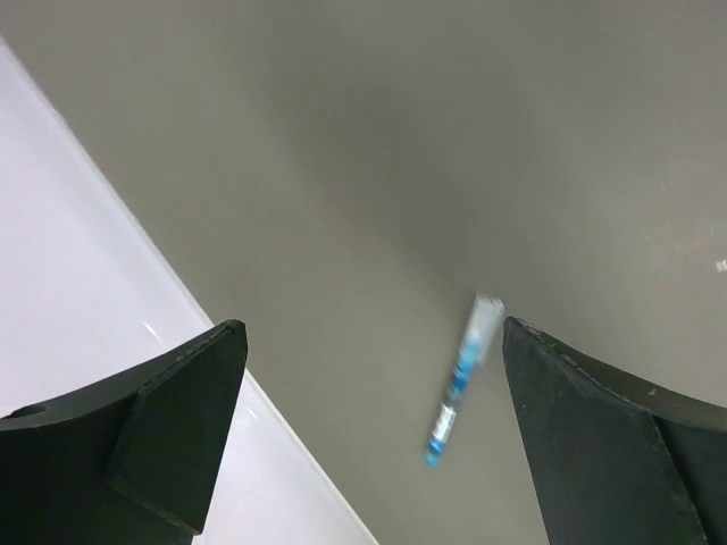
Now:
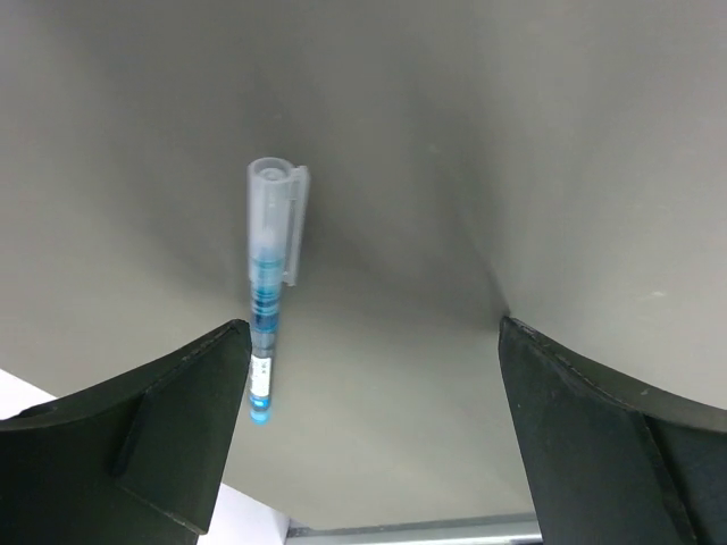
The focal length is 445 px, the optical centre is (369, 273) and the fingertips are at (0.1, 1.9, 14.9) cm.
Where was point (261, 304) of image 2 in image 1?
[461, 372]
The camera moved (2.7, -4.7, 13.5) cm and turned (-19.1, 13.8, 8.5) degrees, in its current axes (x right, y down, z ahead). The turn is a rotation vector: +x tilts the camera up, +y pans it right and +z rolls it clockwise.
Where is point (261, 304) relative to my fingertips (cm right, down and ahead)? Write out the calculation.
Match in image 1: (461, 372)
Lens distortion: small
Corrected for the turn = (461, 372) rotated by (19.1, -13.8, -8.5) degrees = (354, 215)
Shift in x = 354 − 261 = 93 px
Pixels from centre = 354 − 369 = -15 px
Depth = (focal length × move right − pixels from centre × move ahead) / shift = (445 × 2.7 − (-15) × 13.5) / 93 = (1201.5 − (-202.5)) / 93 = 1404 / 93 = 15.1 cm
Right of the camera = (x − centre x) × depth / focal length = (261 − 369) × 15.1 / 445 = -3.7 cm
Down from the camera = (y − centre y) × depth / focal length = (304 − 273) × 15.1 / 445 = 1.1 cm
Offset = (right, down, depth) − fingertips = (-3.7, 1.1, 15.1) − (0.1, 1.9, 14.9) = (-3.8, -0.8, 0.2) cm
If I closed now, would that point be between the fingertips? maybe
